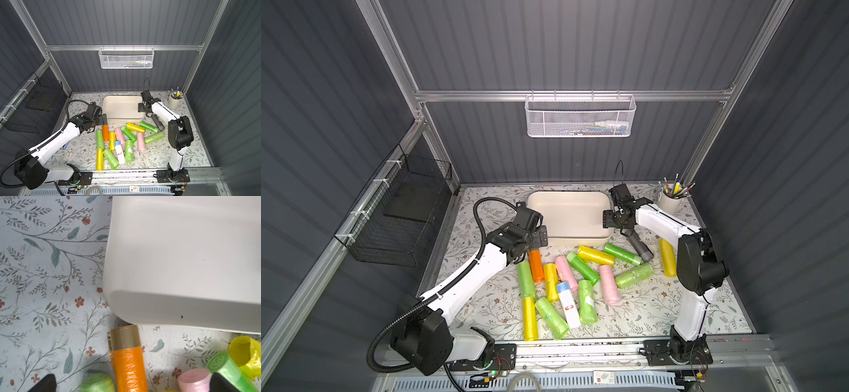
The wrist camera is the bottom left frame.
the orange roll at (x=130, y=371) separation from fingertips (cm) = 12
